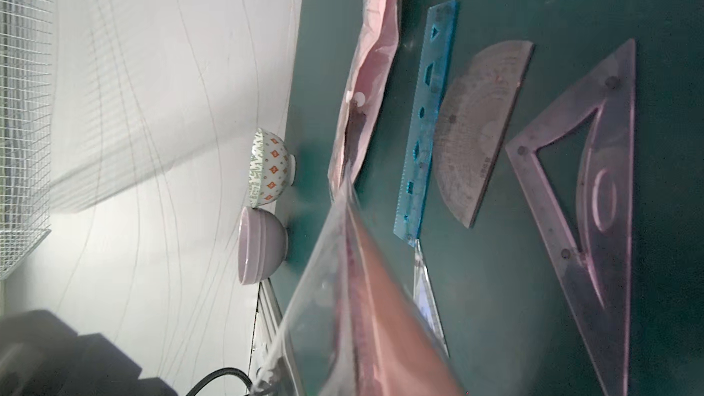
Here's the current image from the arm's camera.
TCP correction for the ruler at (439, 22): right: 4.4 cm; up: 7.4 cm
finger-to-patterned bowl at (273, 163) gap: 43.8 cm
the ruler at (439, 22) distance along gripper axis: 19.3 cm
